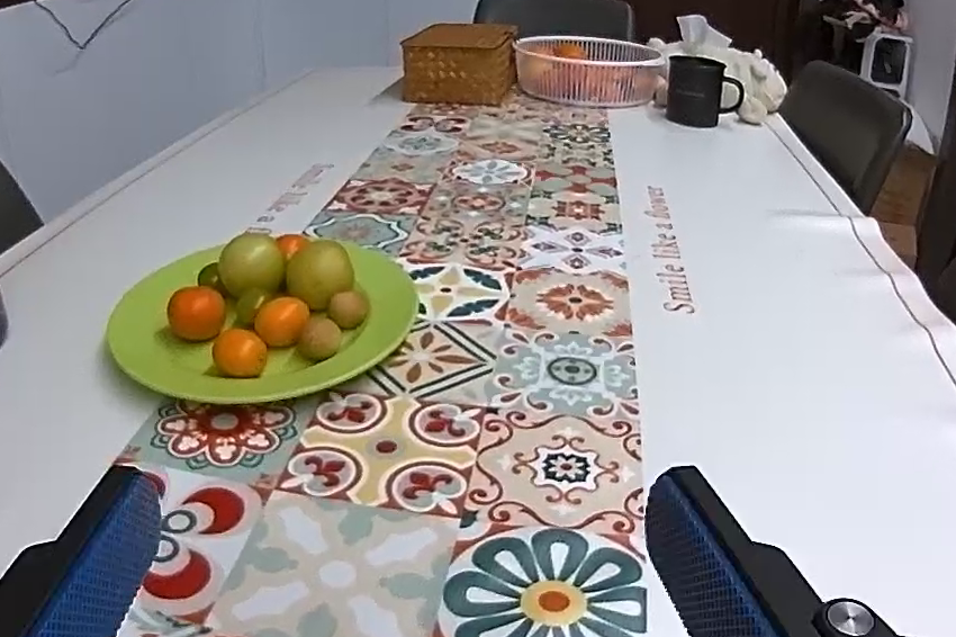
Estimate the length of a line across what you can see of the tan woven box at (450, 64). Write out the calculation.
Physical span ≈ 17.0 cm
Opposite edges: (403, 64), (513, 64)
Span in the image = 513 - 403 = 110 px
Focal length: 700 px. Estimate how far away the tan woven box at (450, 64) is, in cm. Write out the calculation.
Depth = focal length × physical span / span in the image = 700 × 17.0 / 110 = 108.2 cm
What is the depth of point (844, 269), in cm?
54.5
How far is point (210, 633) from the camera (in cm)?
26.7
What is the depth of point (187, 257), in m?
0.548
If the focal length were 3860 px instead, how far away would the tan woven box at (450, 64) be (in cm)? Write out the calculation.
Depth = focal length × physical span / span in the image = 3860 × 17.0 / 110 = 596.5 cm
